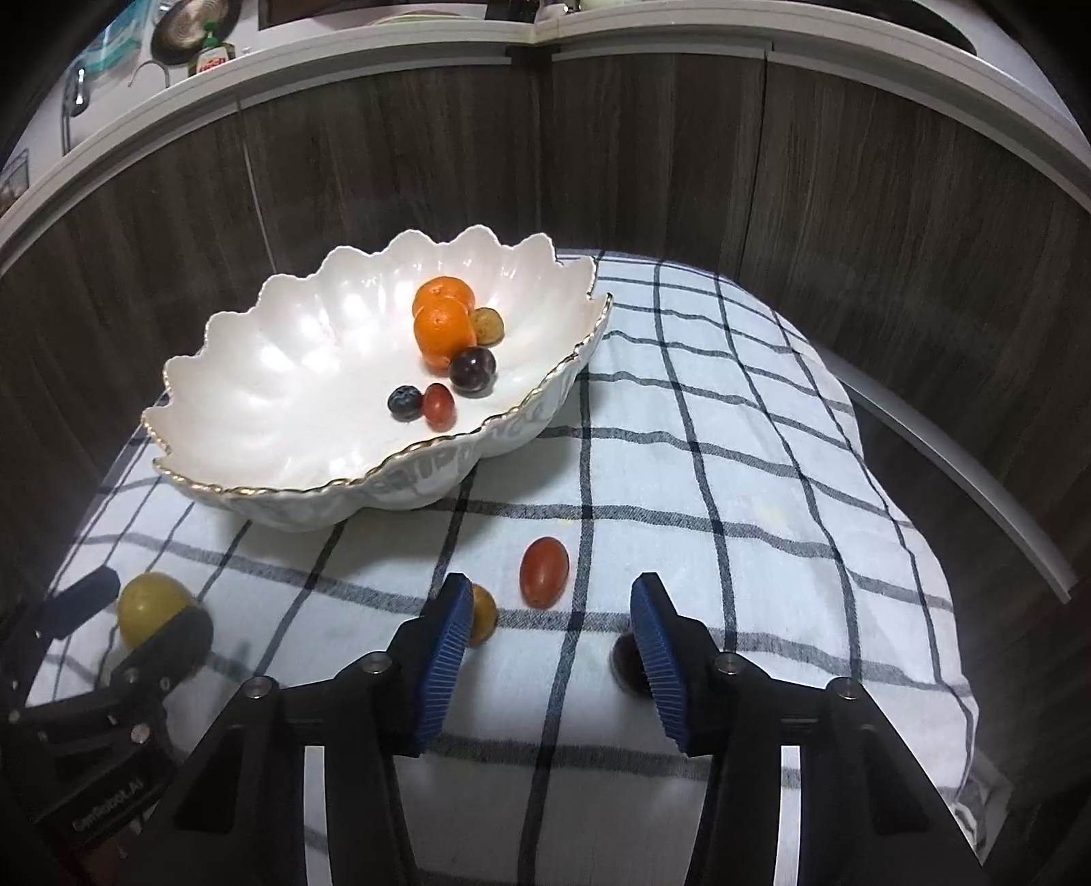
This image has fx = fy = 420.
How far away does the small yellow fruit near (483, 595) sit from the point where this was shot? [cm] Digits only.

14.7

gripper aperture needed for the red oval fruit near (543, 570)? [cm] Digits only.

1.9

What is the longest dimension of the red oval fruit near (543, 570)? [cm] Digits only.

2.8

